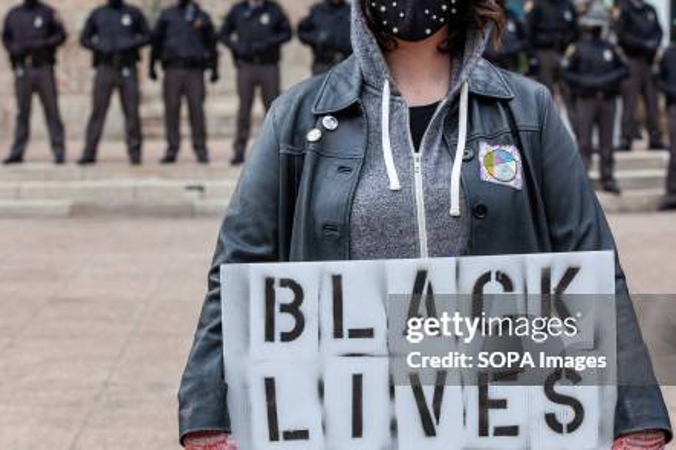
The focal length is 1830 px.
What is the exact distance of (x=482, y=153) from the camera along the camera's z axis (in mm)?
3555

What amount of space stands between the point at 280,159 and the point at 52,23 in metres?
16.1

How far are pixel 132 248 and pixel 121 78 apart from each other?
5.23 meters

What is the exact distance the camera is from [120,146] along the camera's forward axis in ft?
75.3

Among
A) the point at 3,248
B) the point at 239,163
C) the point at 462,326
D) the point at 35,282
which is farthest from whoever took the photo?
the point at 239,163

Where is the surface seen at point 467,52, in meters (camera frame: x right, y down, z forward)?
(0.26, -0.34, 3.67)

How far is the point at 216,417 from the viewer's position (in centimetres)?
344

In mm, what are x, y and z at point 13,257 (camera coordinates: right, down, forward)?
(-2487, 252, 13971)

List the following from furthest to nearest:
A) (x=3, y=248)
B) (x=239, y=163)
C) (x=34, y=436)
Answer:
(x=239, y=163) → (x=3, y=248) → (x=34, y=436)

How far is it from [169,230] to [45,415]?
8.34 m

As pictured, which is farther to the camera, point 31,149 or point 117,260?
point 31,149

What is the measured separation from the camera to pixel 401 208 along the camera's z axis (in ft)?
11.6

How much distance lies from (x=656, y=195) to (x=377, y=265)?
49.8ft

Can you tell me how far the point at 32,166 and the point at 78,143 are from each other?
13.4ft

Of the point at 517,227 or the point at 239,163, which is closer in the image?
the point at 517,227

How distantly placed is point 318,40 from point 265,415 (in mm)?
16316

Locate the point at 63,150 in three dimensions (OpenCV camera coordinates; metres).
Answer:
(-2.94, -0.79, 19.55)

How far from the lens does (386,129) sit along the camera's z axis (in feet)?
11.7

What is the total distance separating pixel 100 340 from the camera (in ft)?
32.5

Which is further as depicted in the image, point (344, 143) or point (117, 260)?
point (117, 260)

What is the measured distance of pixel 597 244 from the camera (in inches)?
141

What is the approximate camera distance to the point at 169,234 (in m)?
15.8

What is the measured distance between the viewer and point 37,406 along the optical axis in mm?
8105
